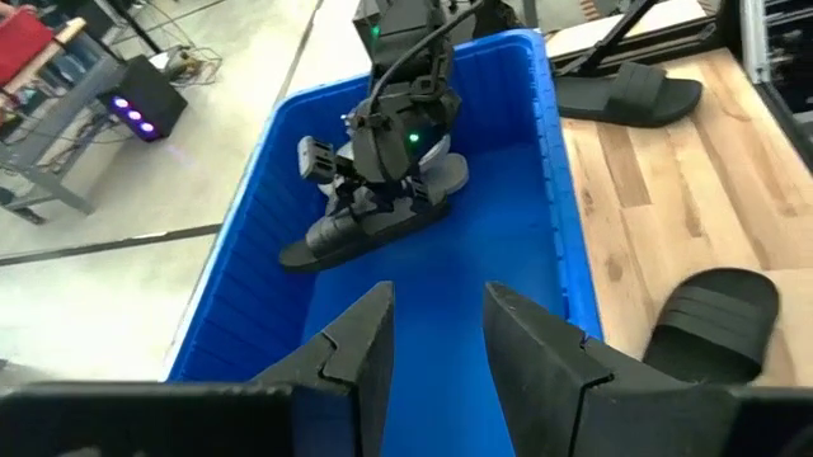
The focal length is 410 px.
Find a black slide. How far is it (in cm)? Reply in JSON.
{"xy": [706, 348], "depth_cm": 41.1}
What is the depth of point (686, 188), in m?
0.568
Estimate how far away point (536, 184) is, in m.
0.658
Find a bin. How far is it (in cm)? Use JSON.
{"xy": [506, 240], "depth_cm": 62.0}
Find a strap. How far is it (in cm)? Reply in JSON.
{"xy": [639, 80], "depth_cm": 63.6}
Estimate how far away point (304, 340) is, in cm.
63.5
